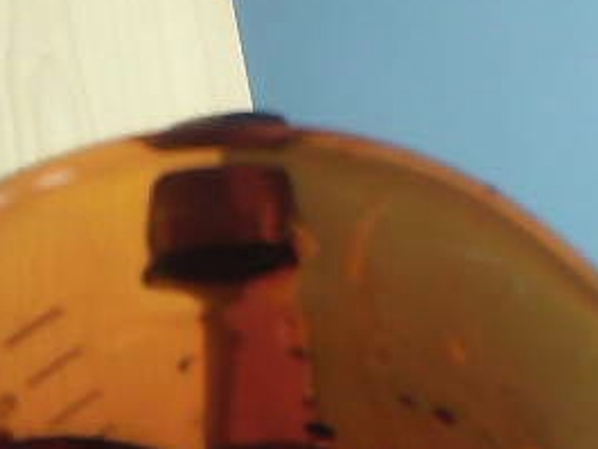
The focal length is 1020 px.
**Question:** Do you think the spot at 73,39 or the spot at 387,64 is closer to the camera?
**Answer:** The spot at 73,39

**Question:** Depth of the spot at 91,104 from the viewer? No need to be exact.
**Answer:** 480mm

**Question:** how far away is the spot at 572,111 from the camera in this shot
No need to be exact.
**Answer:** 569mm

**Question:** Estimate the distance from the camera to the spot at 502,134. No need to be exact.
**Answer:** 585mm

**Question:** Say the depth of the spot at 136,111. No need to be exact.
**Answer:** 513mm

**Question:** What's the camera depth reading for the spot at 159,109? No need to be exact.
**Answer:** 533mm

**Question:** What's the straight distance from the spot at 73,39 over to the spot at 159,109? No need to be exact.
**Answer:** 70mm

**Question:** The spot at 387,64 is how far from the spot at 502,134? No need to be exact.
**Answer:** 82mm

